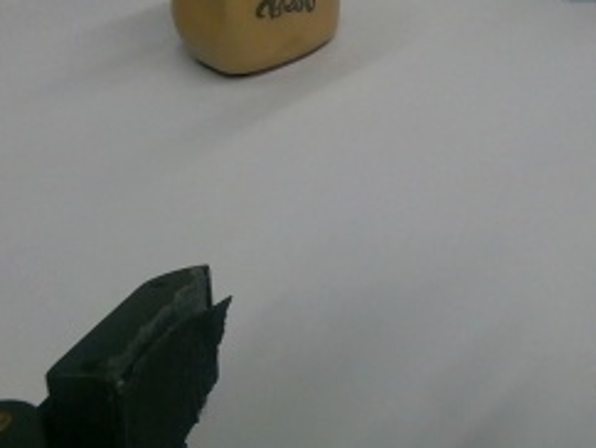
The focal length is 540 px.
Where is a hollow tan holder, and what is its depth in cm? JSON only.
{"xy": [257, 13], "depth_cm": 24.2}
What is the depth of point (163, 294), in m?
0.08
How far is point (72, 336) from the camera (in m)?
0.18
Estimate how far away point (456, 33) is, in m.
0.30
